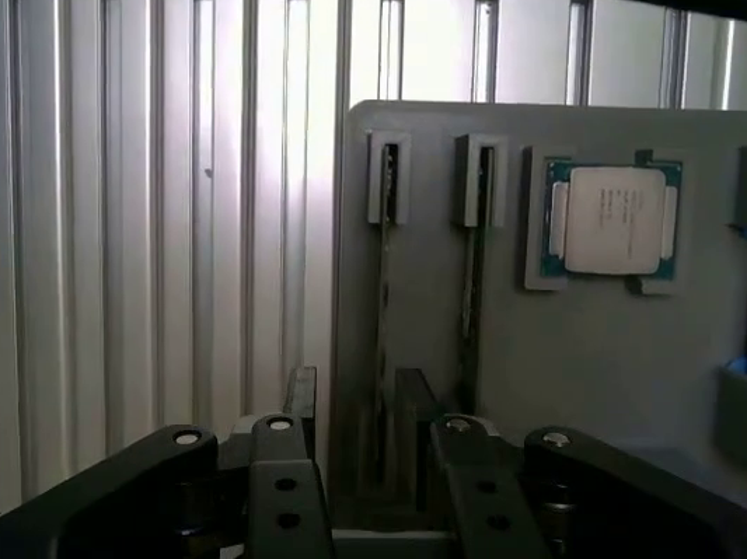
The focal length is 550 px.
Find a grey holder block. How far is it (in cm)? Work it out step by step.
Location: (740, 391)
Endpoints: (739, 373), (739, 464)
Span in the image = 464 - 373 = 91 px
Real span: about 3.7 cm
Depth = focal length * real span / span in the image = 550 * 3.7 / 91 = 22.4 cm
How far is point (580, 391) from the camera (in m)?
0.235
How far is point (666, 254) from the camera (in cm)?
21.8
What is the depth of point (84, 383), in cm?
25.0
